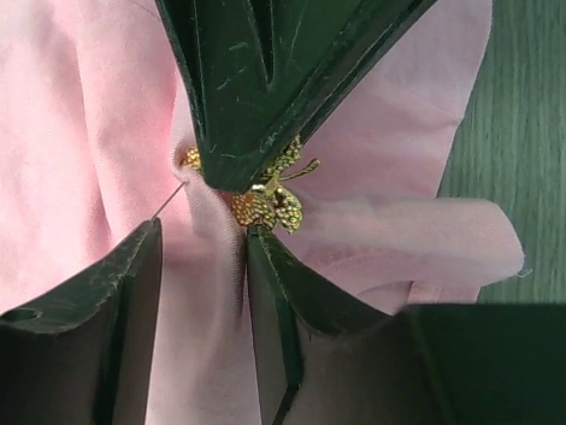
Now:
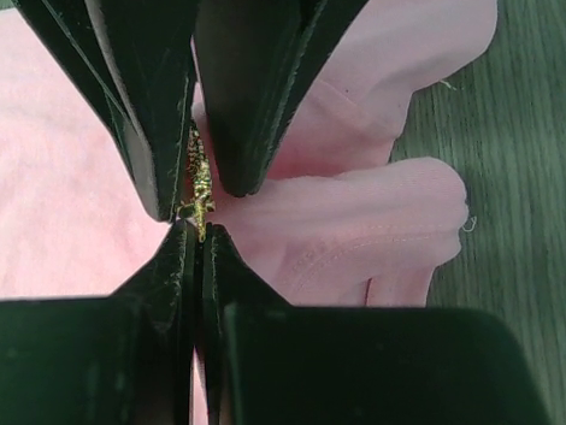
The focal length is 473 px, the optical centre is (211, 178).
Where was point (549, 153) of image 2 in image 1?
[484, 157]
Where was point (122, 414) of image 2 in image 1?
on the gripper
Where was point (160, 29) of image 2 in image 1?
moved
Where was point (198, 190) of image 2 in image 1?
moved
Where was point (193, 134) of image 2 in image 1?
moved
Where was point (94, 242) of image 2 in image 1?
out of view
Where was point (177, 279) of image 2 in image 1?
on the gripper
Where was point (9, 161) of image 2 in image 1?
out of view
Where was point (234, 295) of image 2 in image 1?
on the gripper
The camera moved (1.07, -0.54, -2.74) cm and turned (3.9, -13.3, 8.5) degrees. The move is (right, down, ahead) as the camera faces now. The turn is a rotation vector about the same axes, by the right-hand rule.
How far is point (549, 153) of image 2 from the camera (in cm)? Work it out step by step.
In image 1: (484, 157)
Lens distortion: small
With the camera's turn undone = (484, 157) rotated by (-3.9, 13.3, -8.5) degrees = (649, 132)
Disparity in x = 649 - 549 = 100 px
Pixels from centre = 649 - 211 = 438 px
Depth = (focal length * move right - pixels from centre * move ahead) / disparity = (473 * 1.07 - 438 * (-2.74)) / 100 = (506.11 - (-1200.12)) / 100 = 1706.23 / 100 = 17.1 cm
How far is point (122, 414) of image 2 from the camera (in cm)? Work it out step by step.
In image 1: it moves with the camera, so can't triangulate
Depth by eye ≈ 3.5 cm
